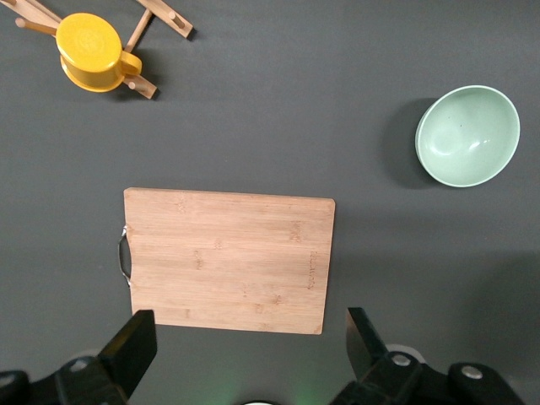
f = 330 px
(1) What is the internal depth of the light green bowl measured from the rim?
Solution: Approx. 5.0 cm
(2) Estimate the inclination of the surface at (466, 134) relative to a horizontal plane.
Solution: Approx. 18 degrees
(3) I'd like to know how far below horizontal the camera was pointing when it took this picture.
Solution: Approx. 76 degrees
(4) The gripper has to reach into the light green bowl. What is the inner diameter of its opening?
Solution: Approx. 12.4 cm
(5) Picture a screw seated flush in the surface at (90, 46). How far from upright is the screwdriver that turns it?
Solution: Approx. 27 degrees
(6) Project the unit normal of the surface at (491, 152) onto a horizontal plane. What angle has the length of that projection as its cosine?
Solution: Approx. 32 degrees
